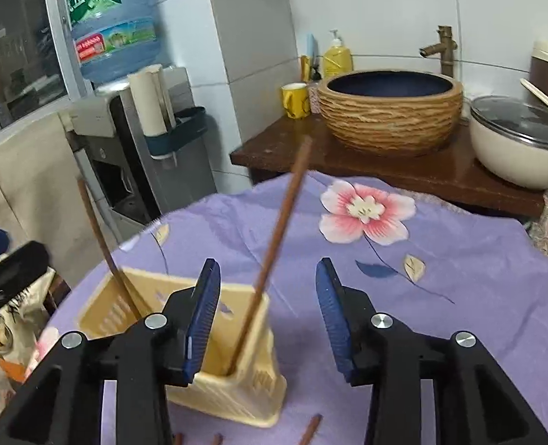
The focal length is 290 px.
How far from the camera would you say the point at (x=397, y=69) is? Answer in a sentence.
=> The photo places the point at (x=397, y=69) at a depth of 751 mm.
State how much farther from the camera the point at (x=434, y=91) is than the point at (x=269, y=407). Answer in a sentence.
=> From the viewpoint, the point at (x=434, y=91) is farther than the point at (x=269, y=407) by approximately 435 mm.
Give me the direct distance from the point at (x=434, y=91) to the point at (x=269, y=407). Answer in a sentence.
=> Measured in 3D, the distance from the point at (x=434, y=91) to the point at (x=269, y=407) is 808 mm.
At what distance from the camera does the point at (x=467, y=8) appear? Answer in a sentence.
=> The distance between the lens and the point at (x=467, y=8) is 540 mm.
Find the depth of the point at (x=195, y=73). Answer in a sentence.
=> Seen from the camera, the point at (x=195, y=73) lies at a depth of 750 mm.
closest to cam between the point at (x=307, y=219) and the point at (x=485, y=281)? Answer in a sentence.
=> Comparing the point at (x=307, y=219) and the point at (x=485, y=281), the smaller distance from the camera belongs to the point at (x=485, y=281).
